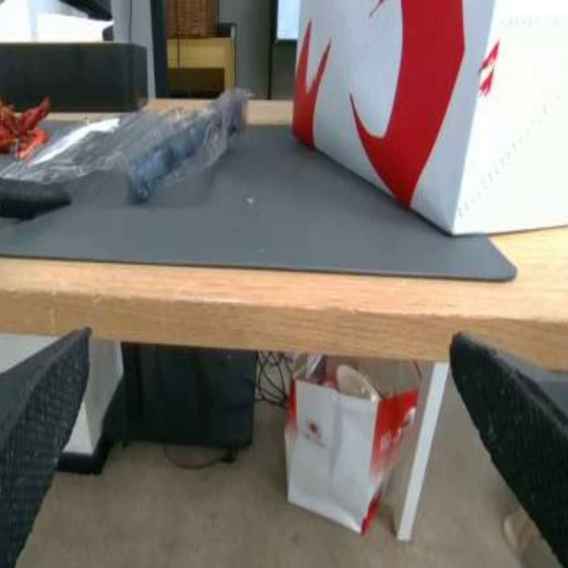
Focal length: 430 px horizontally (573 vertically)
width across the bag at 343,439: 26.6 cm
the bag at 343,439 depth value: 103.0 cm
